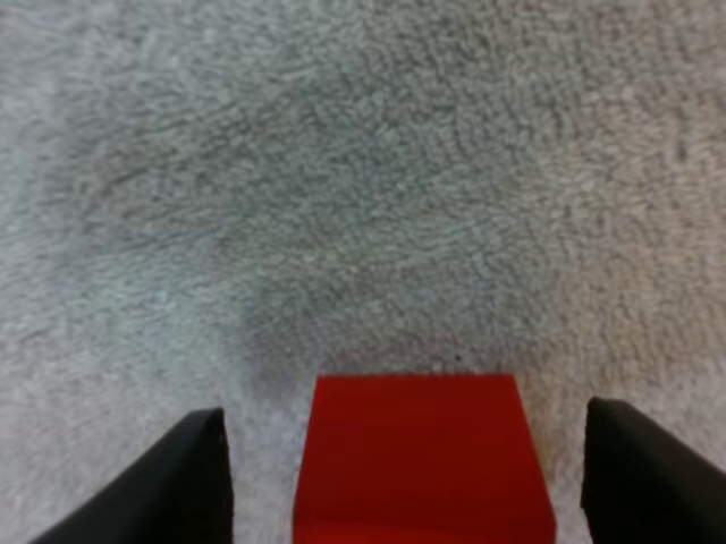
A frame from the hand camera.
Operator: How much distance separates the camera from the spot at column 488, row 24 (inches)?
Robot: 4.5 inches or so.
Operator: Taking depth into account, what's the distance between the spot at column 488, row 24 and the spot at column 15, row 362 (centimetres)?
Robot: Straight line: 11.8 centimetres.
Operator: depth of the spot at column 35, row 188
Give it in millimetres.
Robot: Somewhere near 132 millimetres.
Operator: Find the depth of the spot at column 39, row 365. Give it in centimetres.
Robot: The camera is 14.9 centimetres from the spot at column 39, row 365.
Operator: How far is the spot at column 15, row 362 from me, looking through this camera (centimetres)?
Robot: I'd say 14.9 centimetres.
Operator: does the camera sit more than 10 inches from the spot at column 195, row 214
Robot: Nope.
